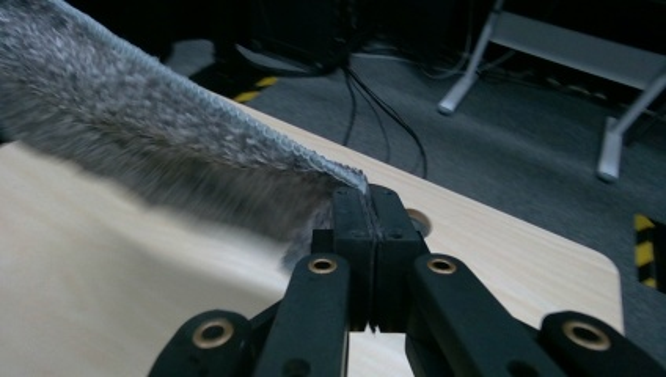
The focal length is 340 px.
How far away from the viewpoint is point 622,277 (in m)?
1.21

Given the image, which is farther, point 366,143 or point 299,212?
point 366,143

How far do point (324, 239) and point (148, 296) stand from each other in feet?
1.12

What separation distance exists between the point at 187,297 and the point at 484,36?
6.214ft

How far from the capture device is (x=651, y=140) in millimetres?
1791

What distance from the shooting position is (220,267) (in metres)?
0.38

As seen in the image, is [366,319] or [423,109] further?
[423,109]

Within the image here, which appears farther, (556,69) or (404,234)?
(556,69)

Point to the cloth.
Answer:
(148, 131)

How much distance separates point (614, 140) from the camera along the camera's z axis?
5.564ft

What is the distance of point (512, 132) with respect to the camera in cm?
171.8

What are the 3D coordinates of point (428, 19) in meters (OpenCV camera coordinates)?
(0.497, -0.877, 1.767)

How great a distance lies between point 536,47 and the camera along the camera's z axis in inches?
67.32

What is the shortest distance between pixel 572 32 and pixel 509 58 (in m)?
0.41

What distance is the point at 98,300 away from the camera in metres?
0.35

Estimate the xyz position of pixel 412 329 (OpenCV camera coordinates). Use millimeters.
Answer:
(18, 32, 77)

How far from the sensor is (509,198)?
1.42 metres

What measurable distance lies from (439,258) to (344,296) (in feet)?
0.08
